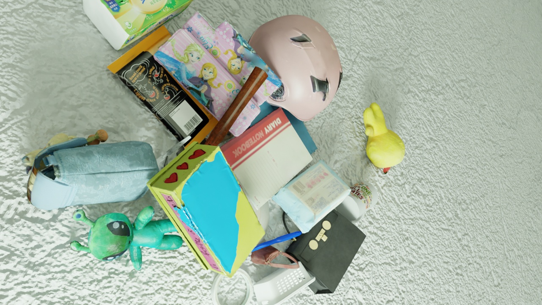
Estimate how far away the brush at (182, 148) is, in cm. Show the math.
Edge pixels: (178, 148), (234, 137)
True size across the view ≈ 12.0 cm
Size in the image = √((234 - 178)² + (148 - 137)²) = 57 px
Focal length ≈ 390 px
Depth = focal length · true size / size in the image = 390 · 12.0 / 57 = 82.1 cm
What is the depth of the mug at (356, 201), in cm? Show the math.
Edge pixels: (371, 184), (345, 217)
True size across the view ≈ 11.0 cm
Size in the image = √((371 - 345)² + (217 - 184)²) = 42 px
Depth = focal length · true size / size in the image = 390 · 11.0 / 42 = 102.1 cm
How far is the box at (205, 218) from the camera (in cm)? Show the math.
Edge pixels: (176, 157), (245, 259)
True size across the view ≈ 21.8 cm
Size in the image = √((245 - 176)² + (259 - 157)²) = 123 px
Depth = focal length · true size / size in the image = 390 · 21.8 / 123 = 69.1 cm
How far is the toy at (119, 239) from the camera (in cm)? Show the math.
Edge pixels: (70, 245), (183, 240)
True size across the view ≈ 19.4 cm
Size in the image = √((183 - 70)² + (245 - 240)²) = 113 px
Depth = focal length · true size / size in the image = 390 · 19.4 / 113 = 67.0 cm
